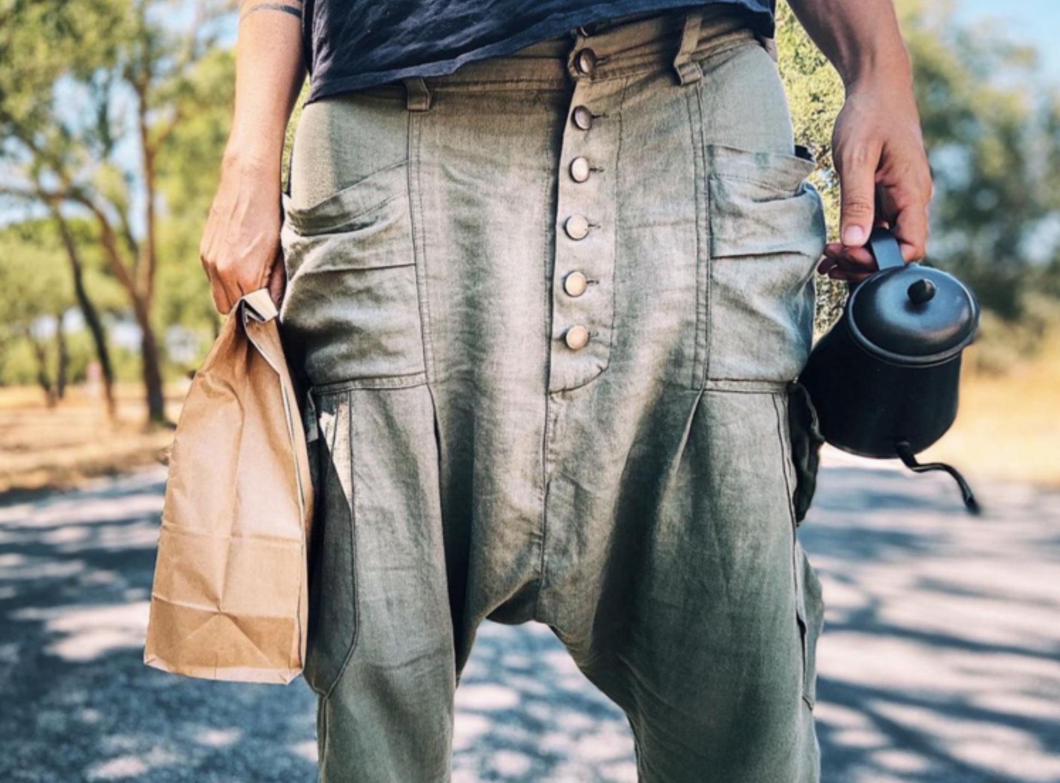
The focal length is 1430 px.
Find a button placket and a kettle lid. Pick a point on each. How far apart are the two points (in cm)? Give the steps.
Button placket: pixel (584, 231), depth ≈ 99.0 cm
Kettle lid: pixel (909, 309), depth ≈ 100.4 cm
Gap in the image plane ≈ 23.6 cm
Depth gap = 100.4 − 99.0 = 1.4 cm
Total distance = √(gap in the image plane² + depth gap²) = √(23.6² + 1.4²) = 23.6 cm
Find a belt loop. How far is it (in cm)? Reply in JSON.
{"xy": [689, 49], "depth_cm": 99.5}
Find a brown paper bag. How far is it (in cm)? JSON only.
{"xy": [235, 515], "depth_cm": 102.8}
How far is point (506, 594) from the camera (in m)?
1.018
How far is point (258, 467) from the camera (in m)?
1.032
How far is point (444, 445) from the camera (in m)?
1.026
